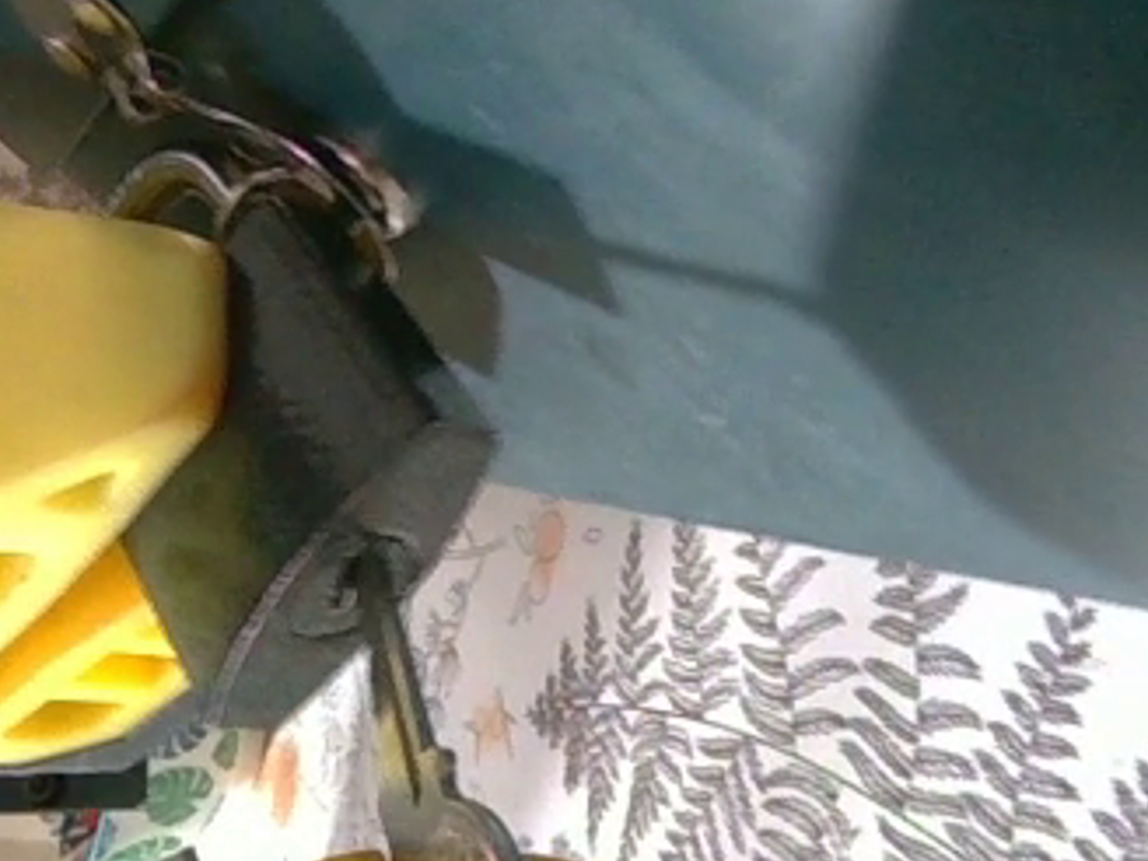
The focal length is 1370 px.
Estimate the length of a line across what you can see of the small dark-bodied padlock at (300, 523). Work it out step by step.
Real size ~ 3.7 cm
Endpoints: (242, 725), (374, 272)
Apparent size = sqrt((374 - 242)**2 + (725 - 272)**2) = 472 px
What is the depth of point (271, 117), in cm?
10.6
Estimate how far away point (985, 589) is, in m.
0.17
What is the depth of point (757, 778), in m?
0.21
